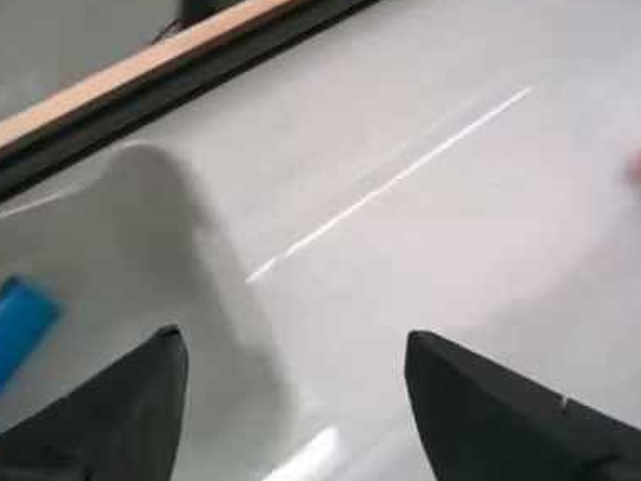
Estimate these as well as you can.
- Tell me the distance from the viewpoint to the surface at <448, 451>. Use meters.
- Around 0.090 meters
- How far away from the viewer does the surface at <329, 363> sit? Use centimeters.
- Around 30.1 centimeters
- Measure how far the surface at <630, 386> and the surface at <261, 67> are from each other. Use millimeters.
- Around 296 millimeters
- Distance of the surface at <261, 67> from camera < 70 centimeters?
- Yep
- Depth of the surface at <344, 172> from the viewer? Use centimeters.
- Around 33.3 centimeters
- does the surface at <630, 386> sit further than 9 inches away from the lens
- Yep
